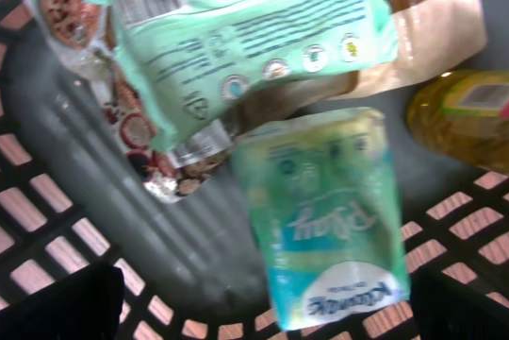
> Sweeping the pale green packet at <313, 161> farther from the translucent yellow bottle at <484, 116>: fingers go on which side of the pale green packet at <313, 161>, right or left, in the camera view? Answer in JSON.
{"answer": "right"}
> To push the translucent yellow bottle at <484, 116> toward the pale green packet at <313, 161>, which side of the translucent yellow bottle at <484, 116> does my hand go on, left or right, from the camera's view? Answer in JSON.
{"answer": "right"}
> If you ran a tape measure from the lens to each object, which of the pale green packet at <313, 161> or the translucent yellow bottle at <484, 116> would give the larger reading? Answer in JSON.
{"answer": "the translucent yellow bottle"}
